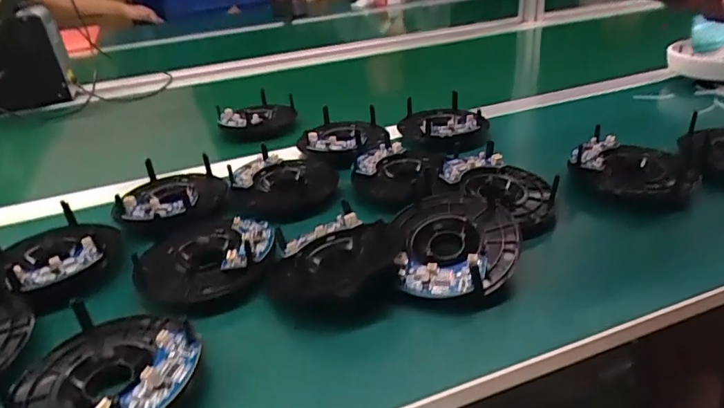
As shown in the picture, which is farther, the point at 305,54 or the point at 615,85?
the point at 305,54

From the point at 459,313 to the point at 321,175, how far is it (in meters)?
0.218

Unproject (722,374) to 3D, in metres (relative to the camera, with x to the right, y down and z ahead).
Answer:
(0.576, 0.272, 0.791)

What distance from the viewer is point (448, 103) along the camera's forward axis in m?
1.381

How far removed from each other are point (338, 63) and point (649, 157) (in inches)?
30.63

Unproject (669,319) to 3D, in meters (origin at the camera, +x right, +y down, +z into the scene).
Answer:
(0.194, 0.072, 0.311)

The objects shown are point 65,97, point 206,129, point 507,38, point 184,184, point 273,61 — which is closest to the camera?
point 184,184

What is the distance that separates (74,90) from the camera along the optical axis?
86.3cm

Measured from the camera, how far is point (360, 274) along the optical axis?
310mm

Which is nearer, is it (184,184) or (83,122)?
(184,184)

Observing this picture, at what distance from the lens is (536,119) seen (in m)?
0.649

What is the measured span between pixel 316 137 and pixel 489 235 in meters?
0.249

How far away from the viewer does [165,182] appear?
500 millimetres

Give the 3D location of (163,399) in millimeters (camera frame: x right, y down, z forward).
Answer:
(-100, 98, 248)

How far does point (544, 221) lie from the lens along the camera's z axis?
1.300ft

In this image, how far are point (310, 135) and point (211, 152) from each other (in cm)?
15.7

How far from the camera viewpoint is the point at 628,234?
0.403 m

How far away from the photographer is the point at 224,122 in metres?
0.635

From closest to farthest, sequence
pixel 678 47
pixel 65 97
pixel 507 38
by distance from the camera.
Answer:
1. pixel 678 47
2. pixel 65 97
3. pixel 507 38

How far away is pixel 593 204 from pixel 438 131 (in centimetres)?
19.0

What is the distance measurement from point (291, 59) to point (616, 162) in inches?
32.16

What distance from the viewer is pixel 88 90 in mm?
866

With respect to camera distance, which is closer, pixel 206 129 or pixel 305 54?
pixel 206 129
